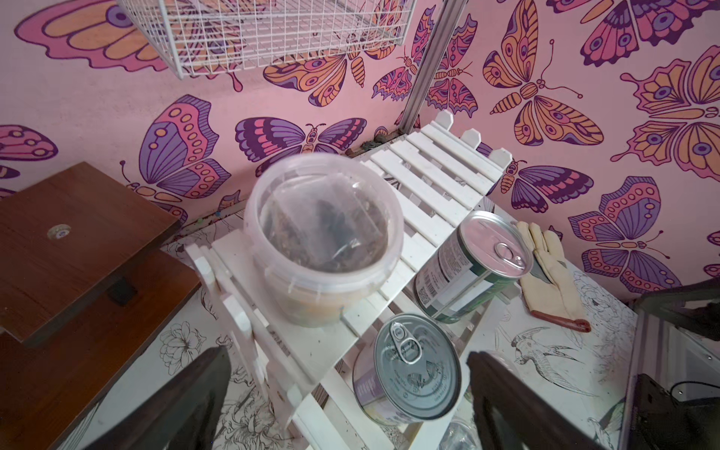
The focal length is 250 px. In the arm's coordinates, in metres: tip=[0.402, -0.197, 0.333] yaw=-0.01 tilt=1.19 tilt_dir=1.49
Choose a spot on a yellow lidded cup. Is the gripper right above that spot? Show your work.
Yellow lidded cup: at (323, 233)
Where the gripper would land: (312, 418)
Error right in the image ≈ -0.014 m (measured in the arm's xy plane; from this camera angle, the point appears right of the landing spot)
Error up in the image ≈ 0.038 m
Image right, in the arm's axes = (cos(yaw), sin(yaw)) = (cos(-0.01), sin(-0.01)) = (1.000, -0.010)
Image up, in the arm's axes = (-sin(yaw), cos(yaw)) = (0.010, 1.000)
Move = error right · image right + error up · image up = -0.014 · (1.000, -0.010) + 0.038 · (0.010, 1.000) = (-0.014, 0.038) m
Target = tip + move = (0.402, -0.197) + (-0.014, 0.038) = (0.388, -0.159) m
Length of the move = √((-0.014)² + 0.038²) = 0.040 m
Lined up (within 0.02 m)? 0.040 ≥ 0.02, so no
